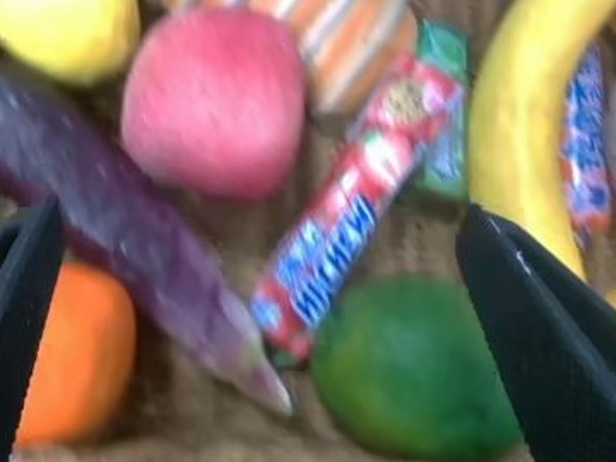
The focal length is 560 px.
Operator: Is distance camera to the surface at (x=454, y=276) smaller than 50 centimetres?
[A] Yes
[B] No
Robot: [A]
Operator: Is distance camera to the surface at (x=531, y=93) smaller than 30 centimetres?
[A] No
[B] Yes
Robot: [B]
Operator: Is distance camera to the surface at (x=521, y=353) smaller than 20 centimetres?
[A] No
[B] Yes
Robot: [B]
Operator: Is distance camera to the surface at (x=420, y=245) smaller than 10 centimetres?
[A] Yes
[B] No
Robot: [B]
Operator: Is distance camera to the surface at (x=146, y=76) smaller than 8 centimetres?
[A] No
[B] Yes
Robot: [A]
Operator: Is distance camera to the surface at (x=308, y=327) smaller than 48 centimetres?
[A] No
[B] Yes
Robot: [B]
